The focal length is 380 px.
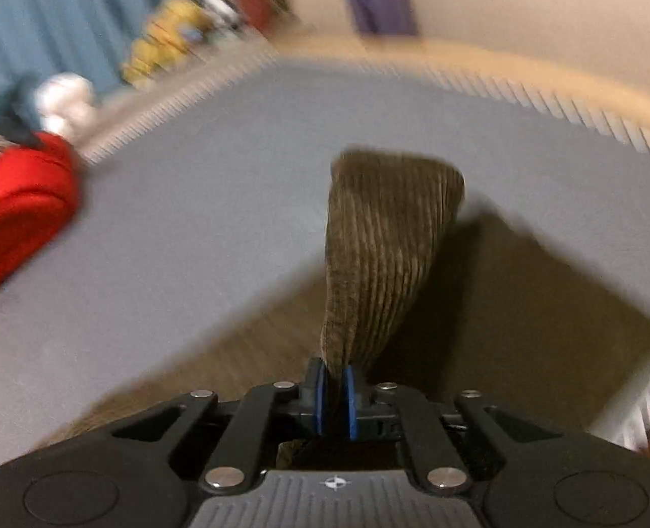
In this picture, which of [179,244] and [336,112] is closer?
[179,244]

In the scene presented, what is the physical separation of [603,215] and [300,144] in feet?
1.644

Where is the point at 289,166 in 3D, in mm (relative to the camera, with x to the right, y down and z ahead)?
(-58, -161, 605)

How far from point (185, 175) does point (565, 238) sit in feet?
2.247

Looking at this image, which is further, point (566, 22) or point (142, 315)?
point (566, 22)

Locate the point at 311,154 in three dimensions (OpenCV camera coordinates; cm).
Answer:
(-2.3, -18.1, 61.0)

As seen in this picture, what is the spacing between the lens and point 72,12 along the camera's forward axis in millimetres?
1244

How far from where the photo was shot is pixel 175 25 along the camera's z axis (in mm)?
1211

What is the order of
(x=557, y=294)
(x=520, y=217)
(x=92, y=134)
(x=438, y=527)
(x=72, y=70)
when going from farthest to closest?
1. (x=72, y=70)
2. (x=92, y=134)
3. (x=520, y=217)
4. (x=557, y=294)
5. (x=438, y=527)

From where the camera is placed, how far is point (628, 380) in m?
0.203

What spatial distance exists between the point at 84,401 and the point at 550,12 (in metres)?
1.222

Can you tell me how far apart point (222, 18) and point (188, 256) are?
128.7 centimetres

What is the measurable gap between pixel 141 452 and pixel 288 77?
1.190 metres

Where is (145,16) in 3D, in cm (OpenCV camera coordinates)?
(-89.9, -123.9, 143.2)

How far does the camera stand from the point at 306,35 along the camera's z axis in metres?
1.328

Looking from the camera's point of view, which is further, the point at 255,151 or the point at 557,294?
the point at 255,151

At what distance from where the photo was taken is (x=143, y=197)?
72.8 centimetres

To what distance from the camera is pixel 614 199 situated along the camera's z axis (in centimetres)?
33.2

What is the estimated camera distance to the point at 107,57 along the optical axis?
1.457m

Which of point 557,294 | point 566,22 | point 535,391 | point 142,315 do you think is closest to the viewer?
point 535,391

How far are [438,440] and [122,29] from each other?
211.6cm

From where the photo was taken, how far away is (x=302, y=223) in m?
0.472

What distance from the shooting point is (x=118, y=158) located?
108.3 centimetres
